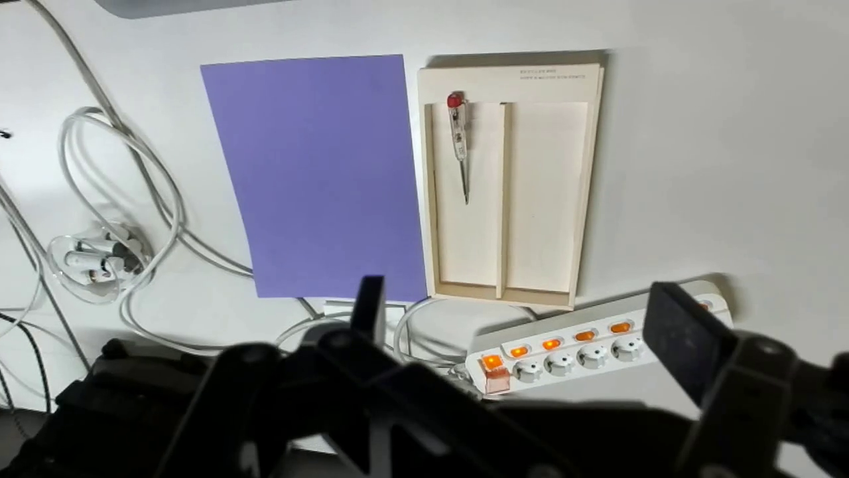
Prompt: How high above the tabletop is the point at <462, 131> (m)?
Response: 0.017

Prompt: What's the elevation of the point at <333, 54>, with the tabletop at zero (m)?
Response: 0.000

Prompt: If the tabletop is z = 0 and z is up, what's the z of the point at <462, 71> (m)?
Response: 0.023

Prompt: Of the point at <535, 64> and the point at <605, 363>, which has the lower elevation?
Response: point at <535, 64>

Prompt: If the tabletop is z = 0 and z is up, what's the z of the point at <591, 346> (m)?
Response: 0.038

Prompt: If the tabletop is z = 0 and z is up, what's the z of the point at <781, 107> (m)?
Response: 0.000

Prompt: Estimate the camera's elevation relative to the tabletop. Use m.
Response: 0.549

